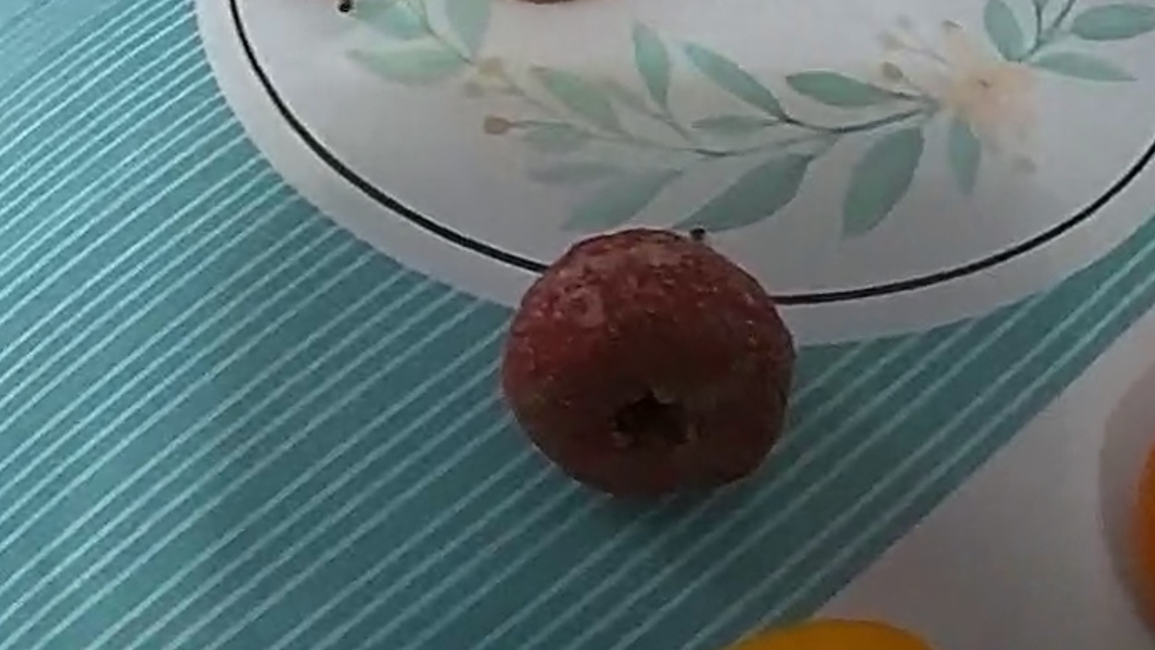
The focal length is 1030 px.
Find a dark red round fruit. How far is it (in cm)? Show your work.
Pixel: (650, 365)
Opposite edges: (502, 361), (793, 361)
Size in pixels = 793 - 502 = 291 px
Real size ≈ 3.4 cm
Depth = focal length · real size / size in pixels = 1030 · 3.4 / 291 = 12.0 cm
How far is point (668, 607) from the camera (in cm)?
13.4
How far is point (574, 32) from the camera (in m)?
0.162
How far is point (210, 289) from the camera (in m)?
0.143
